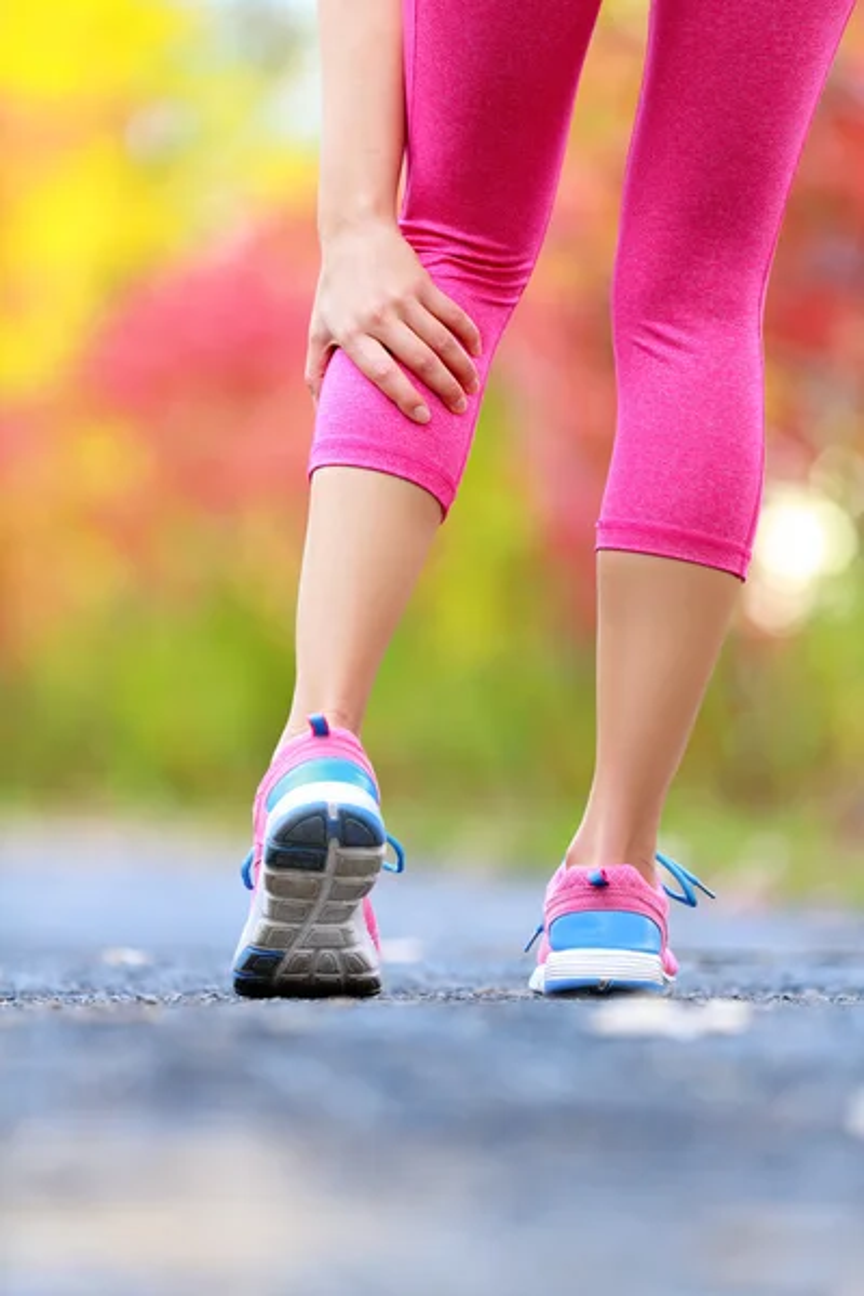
Q1. How wide should I open the fingers to get around the shoe with blue stripe at pixel (314,873)? (in meters)
A1. 0.10

